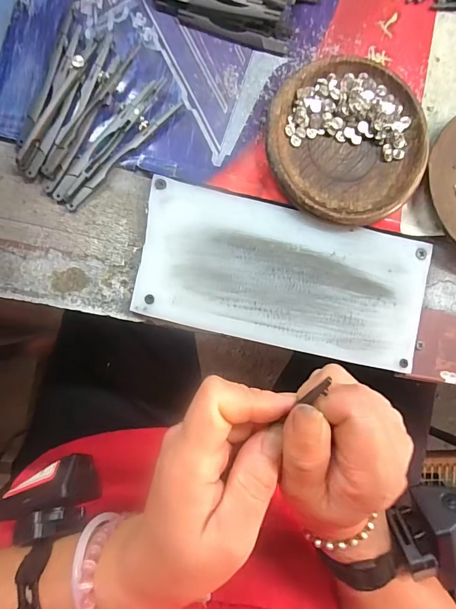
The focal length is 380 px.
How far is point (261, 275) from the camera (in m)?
0.260
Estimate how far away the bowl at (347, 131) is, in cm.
26.7
